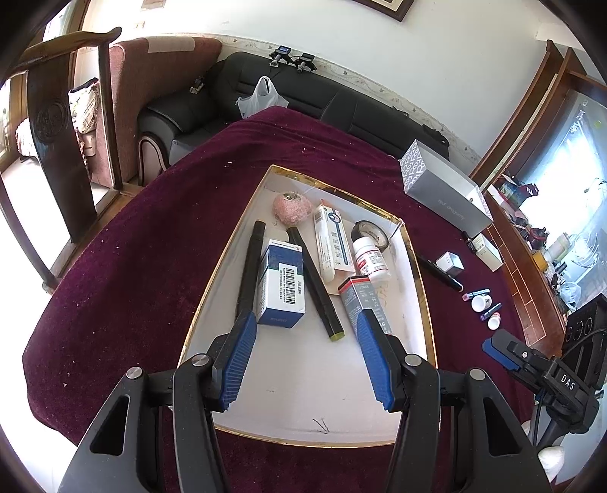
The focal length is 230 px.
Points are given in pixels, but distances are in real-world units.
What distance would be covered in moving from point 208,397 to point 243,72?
1667 millimetres

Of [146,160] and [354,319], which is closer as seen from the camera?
[354,319]

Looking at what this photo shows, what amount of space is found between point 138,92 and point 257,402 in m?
1.37

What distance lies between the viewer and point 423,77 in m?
1.16

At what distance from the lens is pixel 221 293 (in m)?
0.21

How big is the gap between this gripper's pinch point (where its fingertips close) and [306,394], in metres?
0.10

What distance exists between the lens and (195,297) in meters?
0.19

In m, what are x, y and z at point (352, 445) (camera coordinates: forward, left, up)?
(0.128, -0.036, -0.139)

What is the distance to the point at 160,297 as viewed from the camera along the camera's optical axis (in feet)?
0.58

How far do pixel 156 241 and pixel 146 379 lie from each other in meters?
0.18

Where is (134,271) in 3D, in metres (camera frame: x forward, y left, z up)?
(0.176, 0.159, -0.013)

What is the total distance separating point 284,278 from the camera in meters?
0.20

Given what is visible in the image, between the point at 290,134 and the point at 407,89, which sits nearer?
the point at 290,134

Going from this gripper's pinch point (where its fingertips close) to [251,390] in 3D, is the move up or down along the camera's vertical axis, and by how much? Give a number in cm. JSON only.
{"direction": "down", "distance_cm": 7.2}

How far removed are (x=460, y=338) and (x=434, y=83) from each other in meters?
1.82

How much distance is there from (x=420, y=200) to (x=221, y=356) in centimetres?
61.3

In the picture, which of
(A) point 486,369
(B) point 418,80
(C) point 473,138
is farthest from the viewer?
(C) point 473,138

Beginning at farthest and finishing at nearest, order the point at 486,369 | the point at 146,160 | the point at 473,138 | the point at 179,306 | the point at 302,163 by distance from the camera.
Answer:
the point at 473,138 → the point at 146,160 → the point at 302,163 → the point at 486,369 → the point at 179,306

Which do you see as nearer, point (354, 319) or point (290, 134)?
point (354, 319)

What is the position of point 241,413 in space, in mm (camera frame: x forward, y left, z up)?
(147, 49, -121)

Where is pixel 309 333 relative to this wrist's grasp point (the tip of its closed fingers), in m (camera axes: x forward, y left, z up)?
(0.086, -0.005, -0.039)

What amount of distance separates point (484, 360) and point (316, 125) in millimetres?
727

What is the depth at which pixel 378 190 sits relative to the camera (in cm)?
49.6

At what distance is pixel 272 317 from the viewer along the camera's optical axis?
19.2 centimetres

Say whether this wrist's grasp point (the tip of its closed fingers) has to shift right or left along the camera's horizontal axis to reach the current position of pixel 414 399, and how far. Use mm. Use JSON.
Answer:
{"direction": "right", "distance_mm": 34}

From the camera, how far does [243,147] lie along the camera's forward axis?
0.38m

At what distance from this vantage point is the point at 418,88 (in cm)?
123.7
